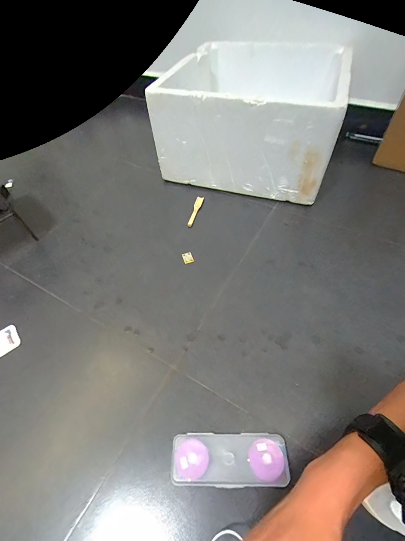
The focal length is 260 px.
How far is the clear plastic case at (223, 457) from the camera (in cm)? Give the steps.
Opposite edges: (171, 460), (288, 460)
Physical size ≈ 20.1 cm
Size in the image = 288 - 171 = 117 px
Distance = focal length * physical size / size in the image = 260 * 20.1 / 117 = 44.7 cm
